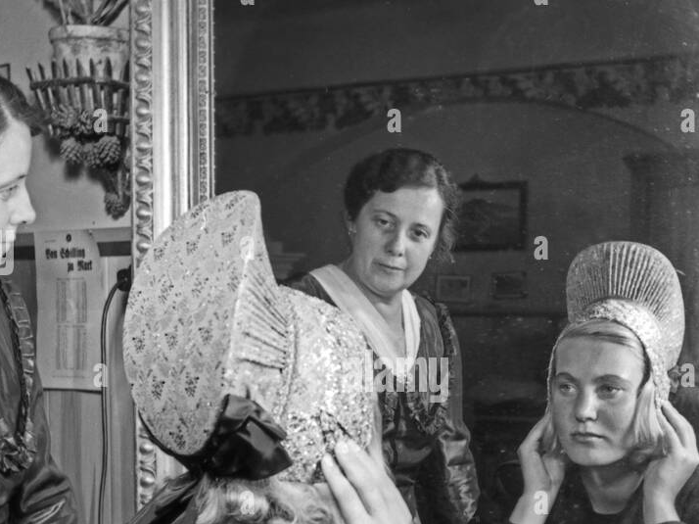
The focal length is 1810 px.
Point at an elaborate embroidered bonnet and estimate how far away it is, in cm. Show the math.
Pixel: (239, 352)
Endpoints: (165, 229), (315, 477)
Size in the image = √((315 - 165)² + (477 - 229)²) = 290 px
Physical size ≈ 36.8 cm
Depth = focal length · physical size / size in the image = 1810 · 36.8 / 290 = 229.7 cm
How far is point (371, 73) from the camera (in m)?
2.726
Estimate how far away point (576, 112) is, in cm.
260.1
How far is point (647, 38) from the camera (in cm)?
257.2
